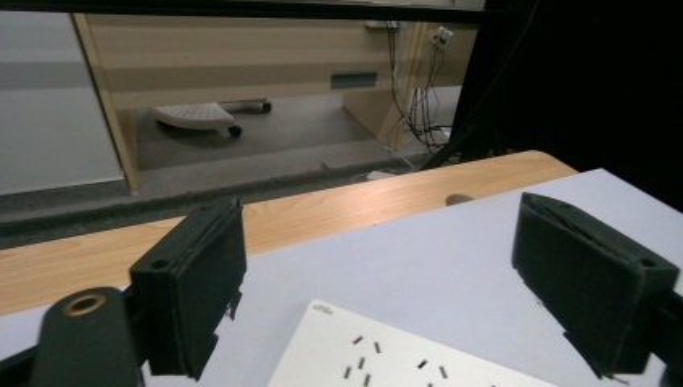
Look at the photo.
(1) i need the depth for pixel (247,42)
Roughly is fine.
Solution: 121 cm
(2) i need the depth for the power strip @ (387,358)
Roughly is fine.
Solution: 23 cm
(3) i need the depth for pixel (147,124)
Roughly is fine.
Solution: 175 cm
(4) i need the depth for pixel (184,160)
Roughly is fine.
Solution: 154 cm
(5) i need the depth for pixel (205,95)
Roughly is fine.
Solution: 126 cm
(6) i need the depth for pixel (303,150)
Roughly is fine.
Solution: 171 cm
